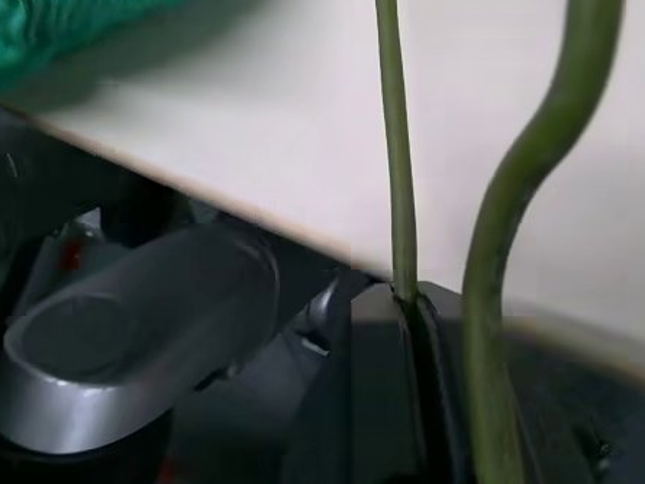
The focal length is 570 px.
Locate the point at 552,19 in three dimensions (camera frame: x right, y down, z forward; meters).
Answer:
(0.054, -0.052, 0.131)

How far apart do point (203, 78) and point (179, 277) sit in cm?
20.0

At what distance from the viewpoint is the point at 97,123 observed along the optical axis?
0.160 metres

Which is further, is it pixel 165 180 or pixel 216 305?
pixel 216 305

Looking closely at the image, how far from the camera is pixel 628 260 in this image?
0.388 feet

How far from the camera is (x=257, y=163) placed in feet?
0.484

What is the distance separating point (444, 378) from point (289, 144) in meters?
0.092

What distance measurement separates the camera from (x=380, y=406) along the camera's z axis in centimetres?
6.3

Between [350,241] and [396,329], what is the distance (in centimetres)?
6.3

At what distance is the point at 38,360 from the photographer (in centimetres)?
27.6

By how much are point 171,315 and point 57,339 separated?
0.189ft

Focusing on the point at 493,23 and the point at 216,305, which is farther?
the point at 216,305

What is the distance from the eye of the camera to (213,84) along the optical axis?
15.3 cm

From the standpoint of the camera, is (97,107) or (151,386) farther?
(151,386)

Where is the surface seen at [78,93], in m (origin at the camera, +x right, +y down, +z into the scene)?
(-0.068, -0.042, 0.162)

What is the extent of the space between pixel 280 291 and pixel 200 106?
25.3cm

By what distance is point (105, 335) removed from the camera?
0.293m

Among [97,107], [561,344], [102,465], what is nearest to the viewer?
[561,344]

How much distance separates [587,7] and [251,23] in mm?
116

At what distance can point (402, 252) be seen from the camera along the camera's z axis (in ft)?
0.314

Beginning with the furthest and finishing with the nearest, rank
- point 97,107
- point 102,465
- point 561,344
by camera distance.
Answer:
point 102,465
point 97,107
point 561,344

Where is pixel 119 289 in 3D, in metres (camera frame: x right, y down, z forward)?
(-0.111, 0.026, 0.317)

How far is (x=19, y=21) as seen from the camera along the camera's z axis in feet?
0.458
